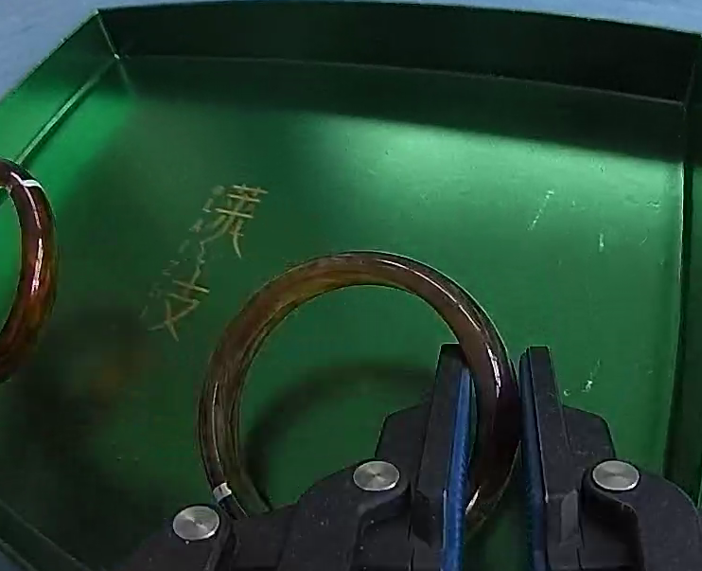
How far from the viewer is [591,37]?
183 millimetres

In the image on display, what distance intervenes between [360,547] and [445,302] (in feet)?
0.212

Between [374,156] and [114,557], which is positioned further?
[374,156]

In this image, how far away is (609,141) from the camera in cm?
18.2

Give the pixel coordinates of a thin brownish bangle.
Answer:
[292,303]

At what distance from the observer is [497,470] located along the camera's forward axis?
0.112 meters

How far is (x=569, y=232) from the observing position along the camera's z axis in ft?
0.545

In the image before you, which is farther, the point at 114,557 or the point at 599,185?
the point at 599,185

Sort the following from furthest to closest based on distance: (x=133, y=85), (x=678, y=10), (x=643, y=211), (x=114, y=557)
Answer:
(x=133, y=85) → (x=678, y=10) → (x=643, y=211) → (x=114, y=557)

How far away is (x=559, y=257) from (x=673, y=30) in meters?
0.094

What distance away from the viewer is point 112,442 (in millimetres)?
162

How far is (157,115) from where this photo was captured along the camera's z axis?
25.0cm

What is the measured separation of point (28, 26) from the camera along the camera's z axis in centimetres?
39.2

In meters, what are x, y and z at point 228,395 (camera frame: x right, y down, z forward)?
(-0.031, 0.027, 0.140)

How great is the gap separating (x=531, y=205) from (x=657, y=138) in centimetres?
5.5

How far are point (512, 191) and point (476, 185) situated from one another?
1.2 centimetres

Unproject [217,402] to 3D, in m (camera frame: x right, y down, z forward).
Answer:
(-0.033, 0.028, 0.138)

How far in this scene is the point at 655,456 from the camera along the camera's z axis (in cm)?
12.4
